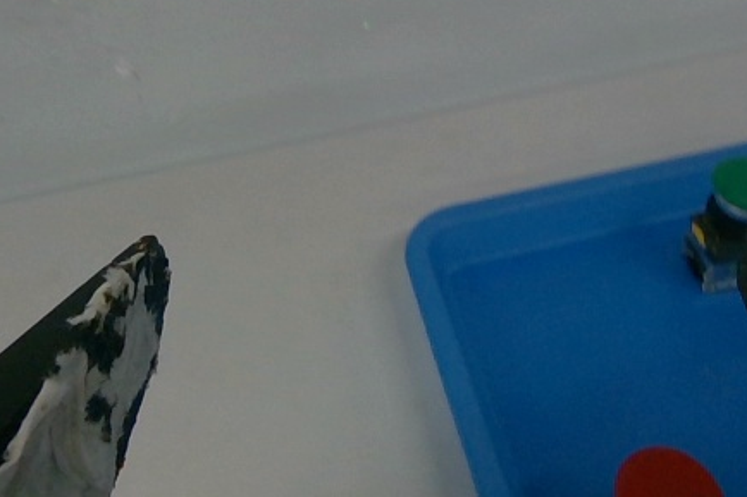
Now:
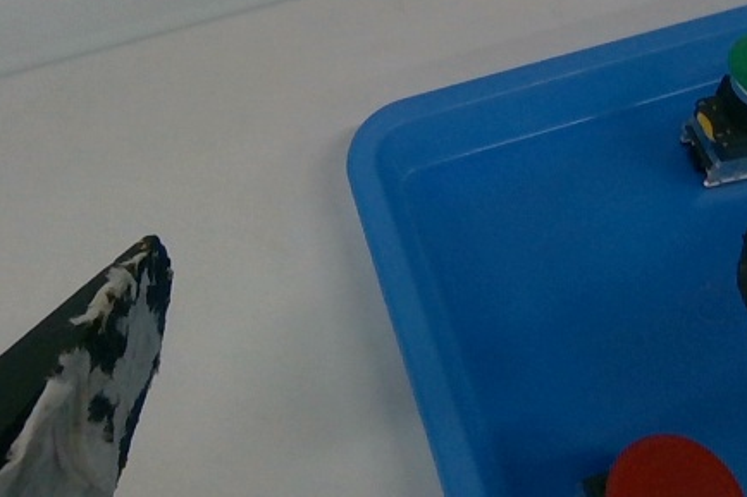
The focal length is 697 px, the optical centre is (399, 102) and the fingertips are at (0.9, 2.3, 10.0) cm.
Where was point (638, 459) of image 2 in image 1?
[638, 467]
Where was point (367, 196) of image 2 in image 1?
[421, 280]
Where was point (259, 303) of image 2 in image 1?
[325, 368]
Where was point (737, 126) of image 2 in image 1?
[723, 234]
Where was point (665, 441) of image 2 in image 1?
[659, 452]
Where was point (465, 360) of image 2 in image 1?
[501, 419]
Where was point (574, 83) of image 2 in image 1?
[591, 201]
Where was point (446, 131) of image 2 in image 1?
[486, 234]
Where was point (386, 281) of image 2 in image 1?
[437, 348]
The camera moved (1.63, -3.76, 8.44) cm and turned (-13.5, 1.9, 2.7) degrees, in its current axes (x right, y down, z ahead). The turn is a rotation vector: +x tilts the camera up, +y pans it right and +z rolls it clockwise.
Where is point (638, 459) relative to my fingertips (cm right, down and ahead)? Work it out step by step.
Same point in image 1: (638, 467)
Lens distortion: small
With the camera's turn undone = (638, 467) rotated by (13.5, -1.9, -2.7) degrees = (605, 265)
Parallax in y = 265 - 459 = -194 px
Pixels from centre = 265 - 102 = 163 px
Depth = (focal length · move down - pixels from centre · move ahead) / parallax = (697 · (-3.76) - 163 · 8.44) / (-194) = (-2620.72 - 1375.72) / (-194) = -3996.44 / (-194) = 20.6 cm
Right of the camera ≈ 7.1 cm
Down from the camera ≈ 10.7 cm
From the fingertips = (right, down, depth) - fingertips = (7.1, 10.7, 20.6) - (0.9, 2.3, 10.0) = (6.2, 8.4, 10.6) cm
Is that point where the fingertips would close? no
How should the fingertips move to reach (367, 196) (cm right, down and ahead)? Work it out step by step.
Same point in image 1: (421, 280)
Lens distortion: small
With the camera's turn undone = (421, 280) rotated by (13.5, -1.9, -2.7) degrees = (402, 111)
Parallax in y = 111 - 196 = -85 px
Pixels from centre = 111 - 102 = 9 px
Depth = (focal length · move down - pixels from centre · move ahead) / parallax = (697 · (-3.76) - 9 · 8.44) / (-85) = (-2620.72 - 75.96) / (-85) = -2696.68 / (-85) = 31.7 cm
Right of the camera = (x - centre x) · depth / focal length = (367 - 399) · 31.7 / 697 = -1.5 cm
Down from the camera = (y - centre y) · depth / focal length = (196 - 102) · 31.7 / 697 = 4.3 cm
From the fingertips = (right, down, depth) - fingertips = (-1.5, 4.3, 31.7) - (0.9, 2.3, 10.0) = (-2.4, 2.0, 21.7) cm
Is that point where the fingertips would close? no
